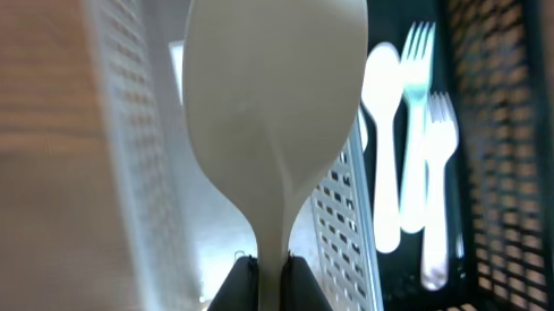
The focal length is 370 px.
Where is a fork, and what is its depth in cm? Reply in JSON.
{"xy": [417, 53], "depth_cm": 28.1}
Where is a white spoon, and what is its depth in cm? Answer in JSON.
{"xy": [382, 78], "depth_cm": 27.6}
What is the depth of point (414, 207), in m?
0.291
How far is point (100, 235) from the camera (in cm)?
27.1
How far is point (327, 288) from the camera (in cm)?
28.4
